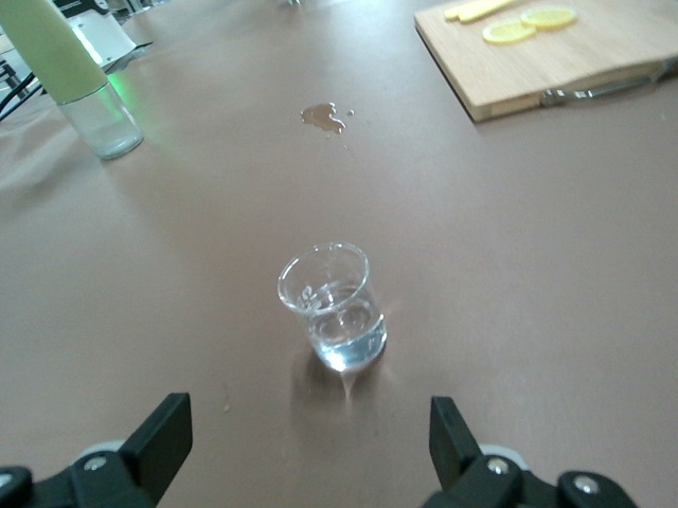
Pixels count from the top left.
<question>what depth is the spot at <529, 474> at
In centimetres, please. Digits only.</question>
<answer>10.4</answer>
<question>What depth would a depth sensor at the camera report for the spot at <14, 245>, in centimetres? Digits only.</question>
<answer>45.6</answer>
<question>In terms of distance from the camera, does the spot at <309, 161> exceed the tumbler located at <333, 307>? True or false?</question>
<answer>true</answer>
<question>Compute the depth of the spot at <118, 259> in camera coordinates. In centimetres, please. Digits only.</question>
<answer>38.0</answer>
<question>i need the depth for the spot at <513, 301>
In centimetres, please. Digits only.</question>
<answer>24.1</answer>
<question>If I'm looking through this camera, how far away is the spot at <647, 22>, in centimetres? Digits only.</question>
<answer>40.2</answer>
